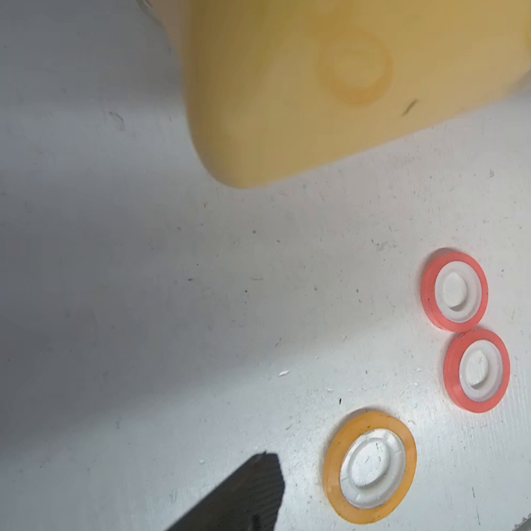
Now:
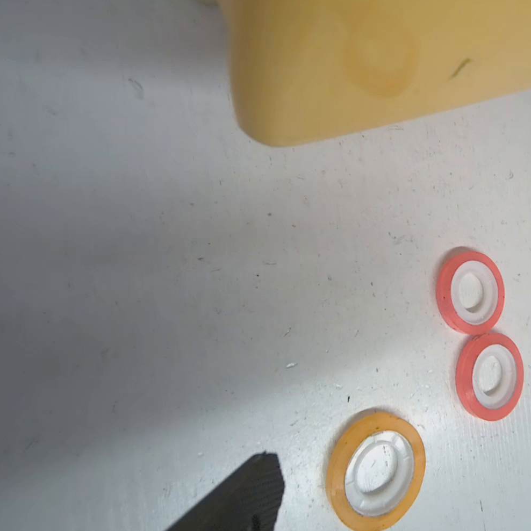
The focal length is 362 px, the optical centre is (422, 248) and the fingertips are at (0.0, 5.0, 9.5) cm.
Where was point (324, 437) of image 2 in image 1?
[318, 438]
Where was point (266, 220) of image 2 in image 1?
[251, 238]
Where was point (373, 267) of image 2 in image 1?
[358, 275]
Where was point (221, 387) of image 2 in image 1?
[218, 399]
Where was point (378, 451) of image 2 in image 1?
[370, 448]
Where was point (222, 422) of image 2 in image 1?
[221, 431]
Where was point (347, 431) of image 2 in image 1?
[340, 432]
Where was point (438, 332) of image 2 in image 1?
[425, 332]
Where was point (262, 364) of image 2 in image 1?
[255, 374]
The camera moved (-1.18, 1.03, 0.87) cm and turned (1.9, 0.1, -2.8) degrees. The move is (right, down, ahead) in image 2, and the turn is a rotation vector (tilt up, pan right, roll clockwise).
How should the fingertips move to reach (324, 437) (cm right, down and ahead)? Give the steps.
In image 1: (318, 438)
Lens distortion: small
Corrected for the turn = (318, 438) rotated by (-1.9, -0.1, 2.8) degrees = (306, 448)
Shift in x = 306 − 324 = -18 px
Pixels from centre = 306 − 422 = -116 px
Depth = (focal length × move right − pixels from centre × move ahead) ÷ shift = (362 × (-1.18) − (-116) × 0.87) ÷ (-18) = (-427.16 − (-100.92)) ÷ (-18) = -326.24 ÷ (-18) = 18.1 cm
Right of the camera ≈ -5.0 cm
Down from the camera ≈ 8.8 cm
From the fingertips = (right, down, depth) − fingertips = (-5.0, 8.8, 18.1) − (0.0, 5.0, 9.5) = (-5.0, 3.8, 8.6) cm
Is that point where the fingertips would close? no
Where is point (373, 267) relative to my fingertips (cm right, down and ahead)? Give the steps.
In image 1: (358, 275)
Lens distortion: small
Corrected for the turn = (358, 275) rotated by (-1.9, -0.1, 2.8) degrees = (356, 284)
Shift in x = 356 − 373 = -17 px
Pixels from centre = 356 − 422 = -66 px
Depth = (focal length × move right − pixels from centre × move ahead) ÷ shift = (362 × (-1.18) − (-66) × 0.87) ÷ (-17) = (-427.16 − (-57.42)) ÷ (-17) = -369.74 ÷ (-17) = 21.7 cm
Right of the camera = (x − centre x) × depth ÷ focal length = (373 − 422) × 21.7 ÷ 362 = -2.9 cm
Down from the camera = (y − centre y) × depth ÷ focal length = (267 − 248) × 21.7 ÷ 362 = 1.1 cm
From the fingertips = (right, down, depth) − fingertips = (-2.9, 1.1, 21.7) − (0.0, 5.0, 9.5) = (-2.9, -3.9, 12.2) cm
Is that point where the fingertips would close? no
